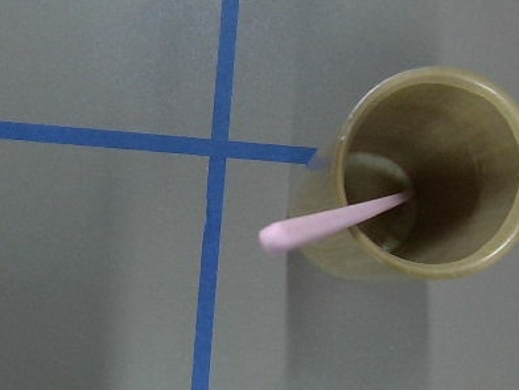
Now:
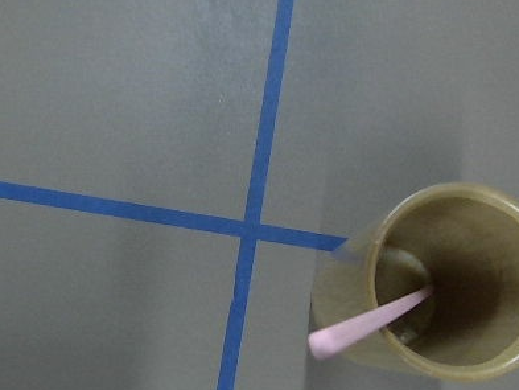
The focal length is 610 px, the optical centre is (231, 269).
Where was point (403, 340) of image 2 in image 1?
[385, 248]
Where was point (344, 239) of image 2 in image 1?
[316, 149]
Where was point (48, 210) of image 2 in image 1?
[3, 143]
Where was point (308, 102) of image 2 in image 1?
[270, 4]
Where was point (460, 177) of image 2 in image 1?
[436, 74]
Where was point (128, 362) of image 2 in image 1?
[104, 295]
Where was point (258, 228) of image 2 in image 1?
[226, 145]
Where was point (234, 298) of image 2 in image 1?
[207, 220]
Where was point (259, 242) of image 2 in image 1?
[229, 160]
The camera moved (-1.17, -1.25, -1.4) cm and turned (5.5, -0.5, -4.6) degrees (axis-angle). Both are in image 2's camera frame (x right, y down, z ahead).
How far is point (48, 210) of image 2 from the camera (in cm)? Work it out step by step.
Same point in image 1: (3, 143)
Lens distortion: small
Without the rotation = (3, 143) rotated by (-5.5, 0.5, 4.6) degrees = (21, 186)
Disparity in x = 21 - 48 = -27 px
Pixels from centre = 21 - 231 = -210 px
Depth = (focal length * move right - pixels from centre * move ahead) / disparity = (610 * (-1.17) - (-210) * (-1.4)) / (-27) = (-713.7 - 294) / (-27) = -1007.7 / (-27) = 37.3 cm
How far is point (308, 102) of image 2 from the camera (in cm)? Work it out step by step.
Same point in image 1: (270, 4)
Lens distortion: small
Without the rotation = (270, 4) rotated by (-5.5, 0.5, 4.6) degrees = (292, 75)
Disparity in y = 75 - 102 = -27 px
Pixels from centre = 75 - 269 = -194 px
Depth = (focal length * move down - pixels from centre * move ahead) / disparity = (610 * (-1.25) - (-194) * (-1.4)) / (-27) = (-762.5 - 271.6) / (-27) = -1034.1 / (-27) = 38.3 cm
